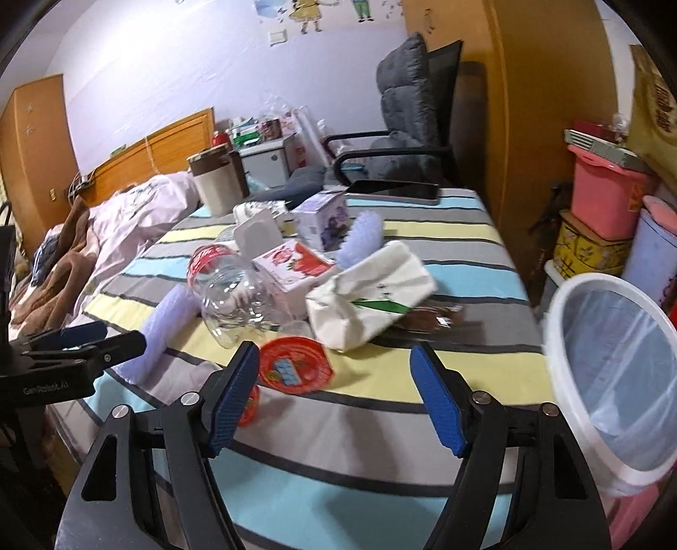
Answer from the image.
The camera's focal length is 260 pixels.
From the camera's point of view, is the surface at (549, 315) or the surface at (174, 220) farther away? surface at (174, 220)
Which sits closer to the camera, the surface at (238, 107) or the surface at (245, 323), in this frame? surface at (245, 323)
I'd like the distance from the camera to the surface at (402, 350). Report lengths in cm. A rough figure will do. Leave out the unit. 17
Give me the range from the camera to the surface at (289, 204). Report lengths in cm. A rough figure will do. Leave out the unit. 42
Give me the range from the camera to the surface at (466, 239). Report lengths in cm. A rough figure will do. Leave out the unit. 28
Not the pixel distance, the real one: how far is the surface at (289, 204) from the surface at (238, 107) (cm)? A rough figure will do. Leave out the unit. 110
Now find how far the surface at (174, 220) is from the surface at (466, 239). Report lengths in cm. A rough figure will do. Leave out the unit. 91
Estimate how far the surface at (402, 350) lies from the surface at (245, 323) in the physical scene. Report lengths in cm. A rough figure will do. Leave out the unit. 11
